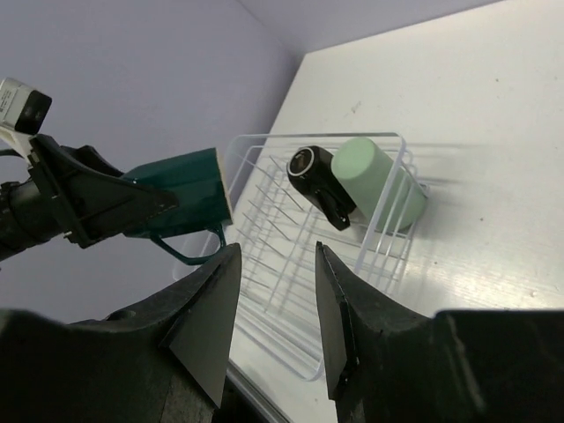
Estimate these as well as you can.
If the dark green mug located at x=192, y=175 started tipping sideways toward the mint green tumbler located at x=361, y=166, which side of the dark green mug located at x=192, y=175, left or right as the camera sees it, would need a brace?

right

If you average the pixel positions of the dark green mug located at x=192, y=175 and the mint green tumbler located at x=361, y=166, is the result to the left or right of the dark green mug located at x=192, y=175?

right

